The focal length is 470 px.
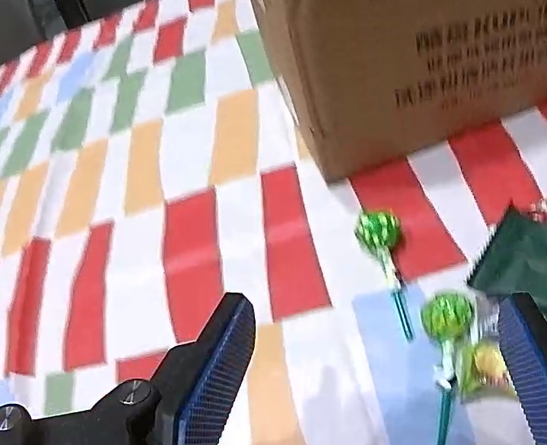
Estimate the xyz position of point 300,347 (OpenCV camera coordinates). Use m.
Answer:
(0.013, 0.067, 0.245)

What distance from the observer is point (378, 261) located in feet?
0.862

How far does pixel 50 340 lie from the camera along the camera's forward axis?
294 mm

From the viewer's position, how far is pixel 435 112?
278 millimetres

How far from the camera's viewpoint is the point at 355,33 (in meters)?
0.222

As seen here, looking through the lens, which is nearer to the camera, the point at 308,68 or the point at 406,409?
the point at 406,409

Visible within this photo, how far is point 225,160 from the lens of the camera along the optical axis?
1.160 feet

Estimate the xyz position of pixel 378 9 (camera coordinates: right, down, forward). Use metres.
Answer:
(0.050, -0.107, 0.213)

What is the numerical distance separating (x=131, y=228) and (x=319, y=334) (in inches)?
6.59

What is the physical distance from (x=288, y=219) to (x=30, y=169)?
0.985 feet

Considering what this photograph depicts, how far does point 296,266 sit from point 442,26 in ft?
0.530

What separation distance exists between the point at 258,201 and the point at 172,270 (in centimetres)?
7.4

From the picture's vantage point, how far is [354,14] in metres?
0.213

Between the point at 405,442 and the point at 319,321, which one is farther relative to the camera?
the point at 319,321

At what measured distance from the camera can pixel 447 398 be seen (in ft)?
0.653

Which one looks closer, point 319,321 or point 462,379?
point 462,379

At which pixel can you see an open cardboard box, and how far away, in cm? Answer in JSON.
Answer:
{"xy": [440, 20], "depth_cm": 22.5}

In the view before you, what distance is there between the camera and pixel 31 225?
1.238 ft
